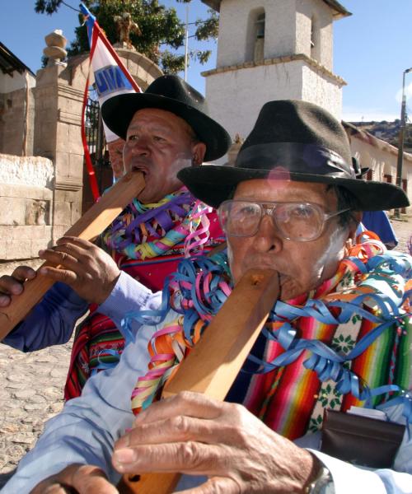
- the wooden flute @ <216, 360> distance from the surface at <345, 232>: 32.8 centimeters
- est. distance the flag @ <103, 81> to the surface at <310, 284>: 109.3 centimeters
- est. distance the surface at <342, 374> to the surface at <48, 393>: 109.3 centimeters
- greater camera distance (the wooden flute @ <216, 360>, the flag @ <103, 81>): the flag
- proximity winner the surface at <310, 284> vs the surface at <48, 393>: the surface at <310, 284>
- camera depth of the surface at <345, 232>: 101.5 centimeters
- distance from camera to the surface at <342, 374>: 92.0 centimeters
